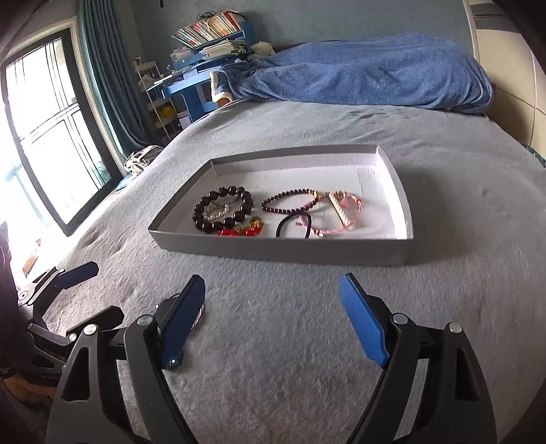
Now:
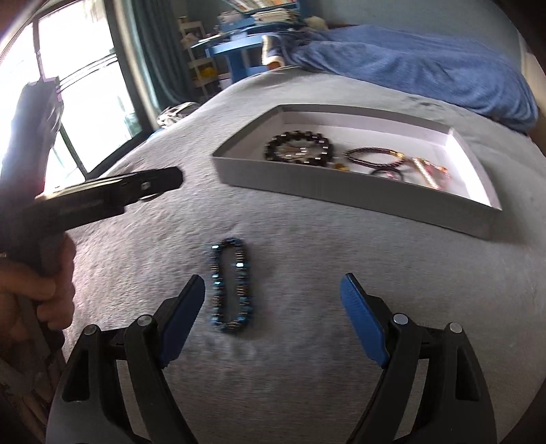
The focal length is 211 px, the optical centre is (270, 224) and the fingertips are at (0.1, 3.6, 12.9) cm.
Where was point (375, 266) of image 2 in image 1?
[271, 315]
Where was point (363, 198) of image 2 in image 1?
[264, 254]
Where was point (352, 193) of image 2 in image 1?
[253, 252]
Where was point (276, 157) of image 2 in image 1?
[202, 219]
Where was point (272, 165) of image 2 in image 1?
[190, 237]
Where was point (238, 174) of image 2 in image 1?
[170, 243]
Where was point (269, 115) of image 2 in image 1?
[201, 172]
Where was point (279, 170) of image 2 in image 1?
[195, 240]
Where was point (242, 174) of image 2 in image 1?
[173, 243]
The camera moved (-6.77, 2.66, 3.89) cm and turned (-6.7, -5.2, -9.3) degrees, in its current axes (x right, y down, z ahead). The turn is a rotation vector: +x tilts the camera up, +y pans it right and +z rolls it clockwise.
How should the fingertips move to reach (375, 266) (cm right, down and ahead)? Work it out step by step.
In image 1: (271, 315)
Lens distortion: too large to triangulate
Estimated depth ≈ 13.2 cm
Right of the camera ≈ 7.3 cm
Down from the camera ≈ 3.0 cm
Offset = (right, down, depth) - fingertips = (7.3, 3.0, 13.2) - (0.1, 3.6, 12.9) = (7.2, -0.6, 0.3) cm
Between the fingers? no
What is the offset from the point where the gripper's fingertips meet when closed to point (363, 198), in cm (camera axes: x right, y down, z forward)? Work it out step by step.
In image 1: (264, 254)
Lens distortion: too large to triangulate
Estimated depth ≈ 16.1 cm
Right of the camera ≈ 7.7 cm
Down from the camera ≈ -2.1 cm
Offset = (right, down, depth) - fingertips = (7.7, -2.1, 16.1) - (0.1, 3.6, 12.9) = (7.6, -5.7, 3.2) cm
Between the fingers? no
